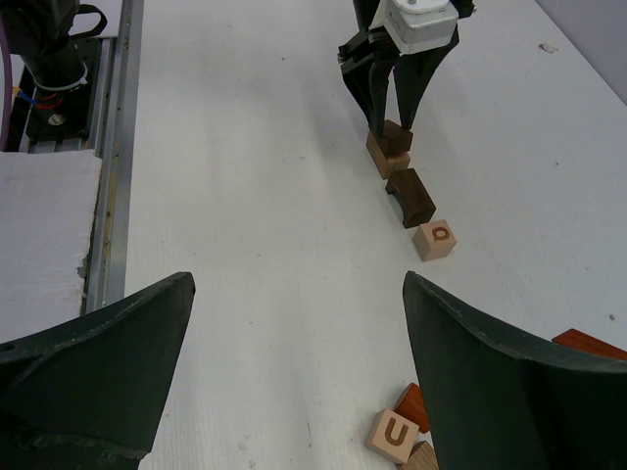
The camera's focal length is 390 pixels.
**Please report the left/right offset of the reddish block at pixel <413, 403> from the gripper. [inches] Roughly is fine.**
Right: 3 in

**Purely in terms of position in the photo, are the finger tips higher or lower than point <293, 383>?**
Higher

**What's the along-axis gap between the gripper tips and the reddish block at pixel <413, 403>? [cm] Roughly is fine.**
Approx. 1 cm

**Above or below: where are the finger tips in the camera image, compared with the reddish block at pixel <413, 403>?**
Above

